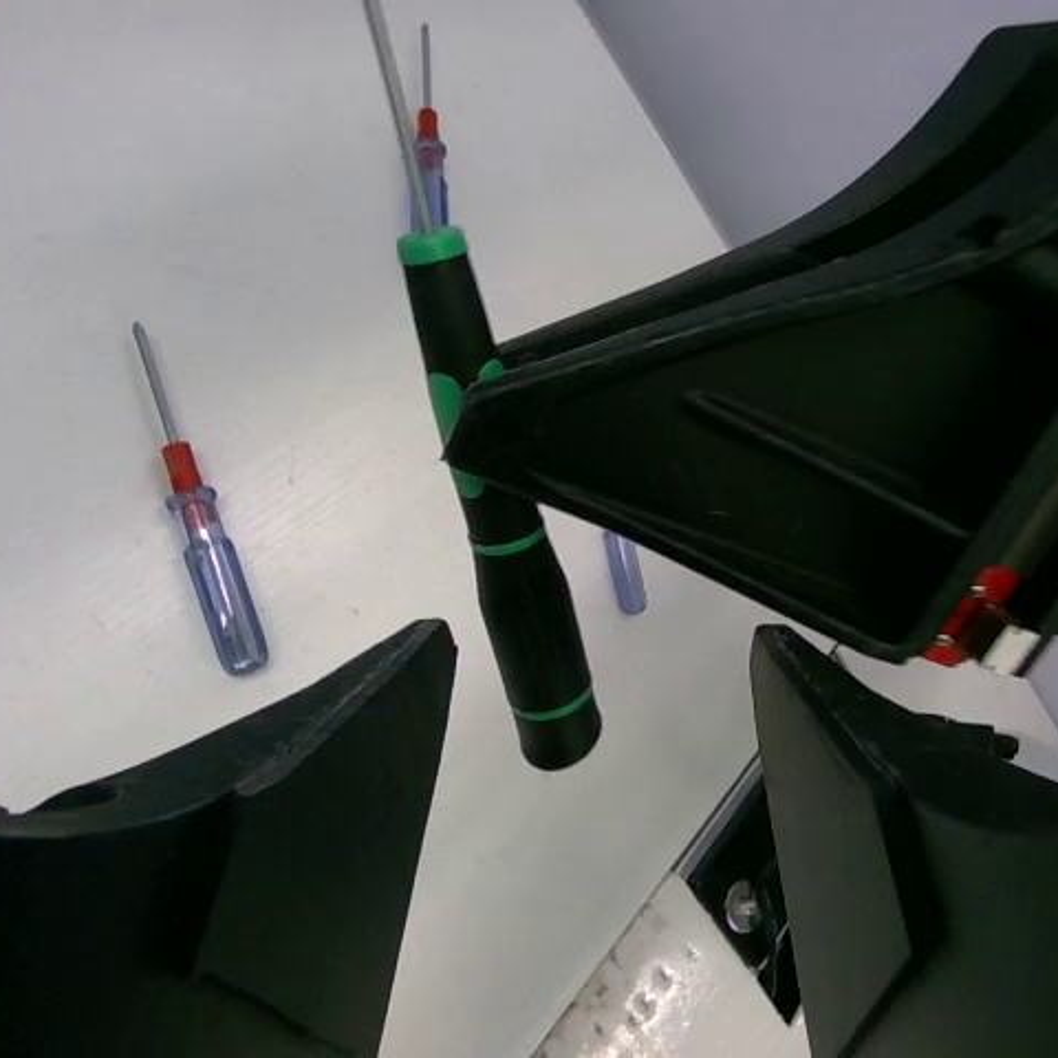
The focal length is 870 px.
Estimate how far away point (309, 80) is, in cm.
45.9
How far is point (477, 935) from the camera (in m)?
0.405
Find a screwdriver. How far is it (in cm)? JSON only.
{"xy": [210, 556], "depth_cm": 35.9}
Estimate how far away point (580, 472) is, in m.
0.132
